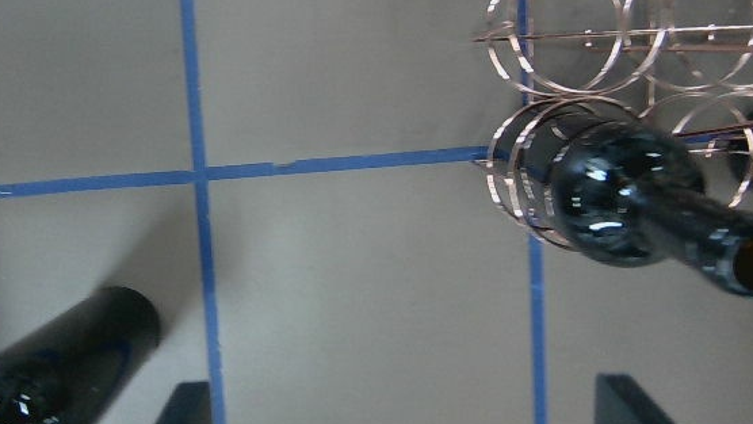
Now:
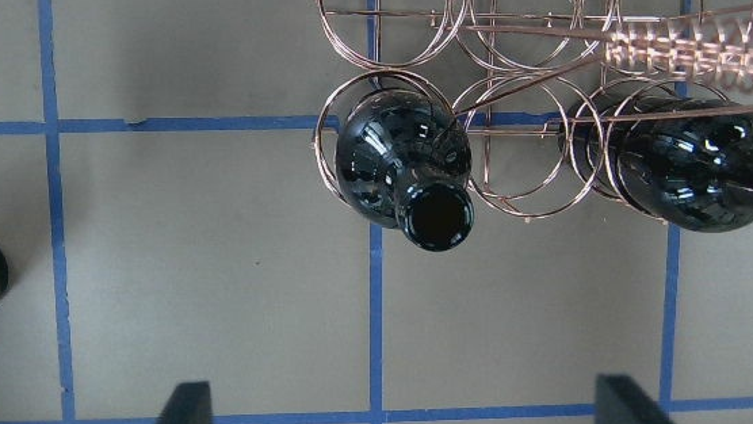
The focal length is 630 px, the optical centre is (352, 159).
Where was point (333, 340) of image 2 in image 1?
[496, 381]
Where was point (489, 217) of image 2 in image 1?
hidden
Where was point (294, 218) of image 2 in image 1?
[450, 255]
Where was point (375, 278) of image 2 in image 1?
[537, 313]
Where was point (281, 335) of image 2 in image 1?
[440, 377]
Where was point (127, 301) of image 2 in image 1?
[281, 349]
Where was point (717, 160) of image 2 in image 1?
out of view
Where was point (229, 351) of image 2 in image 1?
[387, 397]
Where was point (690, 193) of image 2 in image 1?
out of view
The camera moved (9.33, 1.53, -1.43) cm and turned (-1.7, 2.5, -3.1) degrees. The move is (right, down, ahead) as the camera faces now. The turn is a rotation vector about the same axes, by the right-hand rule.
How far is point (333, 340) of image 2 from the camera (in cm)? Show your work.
Same point in image 1: (496, 381)
Lens distortion: small
Corrected for the turn = (496, 381) rotated by (1.7, -2.5, 3.1) degrees = (455, 365)
Disparity in x = 455 - 333 = 122 px
Pixels from centre = 455 - 352 = 103 px
Depth = (focal length × move right - pixels from centre × move ahead) / disparity = (630 × 9.33 - 103 × (-1.43)) / 122 = (5877.9 - (-147.29)) / 122 = 6025.19 / 122 = 49.4 cm
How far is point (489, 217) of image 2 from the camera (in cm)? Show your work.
Same point in image 1: hidden, so can't triangulate
Estimated depth ≈ 49.2 cm
